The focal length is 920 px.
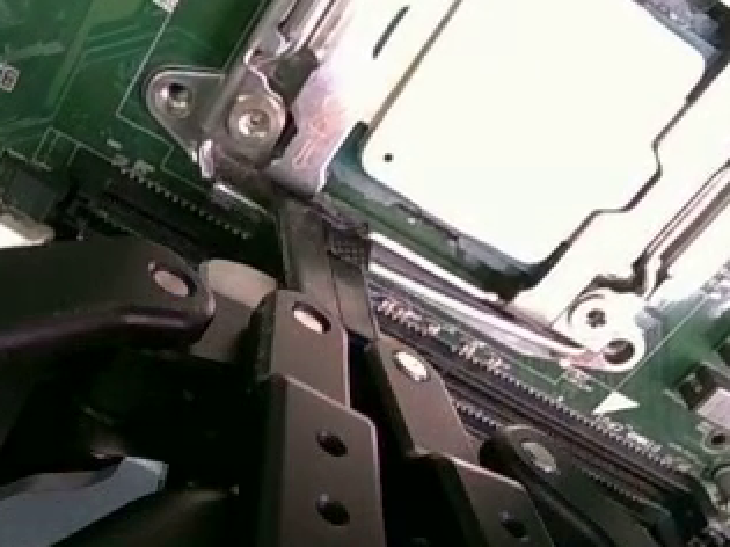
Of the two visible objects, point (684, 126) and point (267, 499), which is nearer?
point (267, 499)

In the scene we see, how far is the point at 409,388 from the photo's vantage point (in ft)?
0.395

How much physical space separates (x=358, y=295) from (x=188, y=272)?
0.104ft

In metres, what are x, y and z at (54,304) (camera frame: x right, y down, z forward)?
(-0.032, 0.003, 0.093)

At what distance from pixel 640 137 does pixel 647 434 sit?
67 millimetres

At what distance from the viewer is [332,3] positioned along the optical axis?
0.138 meters

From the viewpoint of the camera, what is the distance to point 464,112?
146 millimetres

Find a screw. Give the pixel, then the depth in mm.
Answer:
(256, 117), 146 mm

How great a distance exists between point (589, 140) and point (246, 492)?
9.0 centimetres

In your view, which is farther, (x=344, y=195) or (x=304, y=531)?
(x=344, y=195)

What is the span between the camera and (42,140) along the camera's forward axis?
0.491ft

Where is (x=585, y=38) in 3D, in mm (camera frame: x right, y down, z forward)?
(32, -35, 142)

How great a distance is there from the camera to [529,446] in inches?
4.88

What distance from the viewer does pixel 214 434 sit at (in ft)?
0.350

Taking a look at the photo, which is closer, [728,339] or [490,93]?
[490,93]

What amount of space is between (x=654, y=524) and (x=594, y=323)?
0.168 feet

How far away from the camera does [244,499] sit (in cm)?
8.5

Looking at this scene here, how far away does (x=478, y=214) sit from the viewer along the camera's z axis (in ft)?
0.507
